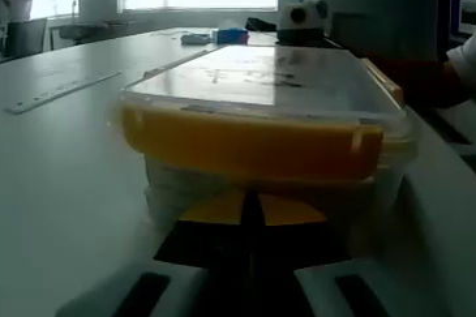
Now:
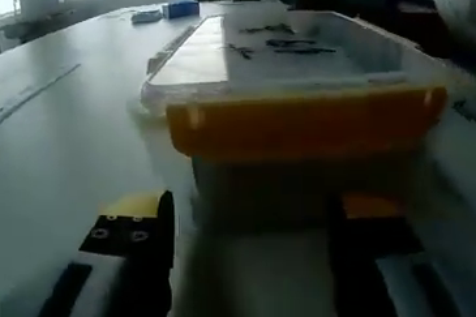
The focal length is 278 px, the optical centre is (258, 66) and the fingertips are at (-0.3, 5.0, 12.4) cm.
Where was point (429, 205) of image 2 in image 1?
[387, 250]
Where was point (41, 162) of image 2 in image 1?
[62, 148]
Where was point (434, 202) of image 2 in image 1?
[394, 248]
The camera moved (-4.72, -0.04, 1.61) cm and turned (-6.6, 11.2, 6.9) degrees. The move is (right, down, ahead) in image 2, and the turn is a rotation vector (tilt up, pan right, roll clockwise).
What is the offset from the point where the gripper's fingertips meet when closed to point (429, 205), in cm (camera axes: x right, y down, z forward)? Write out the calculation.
In image 1: (387, 250)
Lens distortion: too large to triangulate
Depth by eye ≈ 13.9 cm
Right of the camera ≈ 11.2 cm
Down from the camera ≈ 9.1 cm
From the fingertips = (right, down, depth) - fingertips = (11.2, 9.1, 13.9) - (-0.3, 5.0, 12.4) = (11.5, 4.1, 1.5) cm
If I closed now, would that point be between the fingertips? no
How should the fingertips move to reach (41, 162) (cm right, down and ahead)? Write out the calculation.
In image 1: (62, 148)
Lens distortion: too large to triangulate
Depth by eye ≈ 19.0 cm
Right of the camera ≈ -20.6 cm
Down from the camera ≈ 9.1 cm
From the fingertips = (right, down, depth) - fingertips = (-20.6, 9.1, 19.0) - (-0.3, 5.0, 12.4) = (-20.3, 4.1, 6.6) cm
If I closed now, would that point be between the fingertips? no
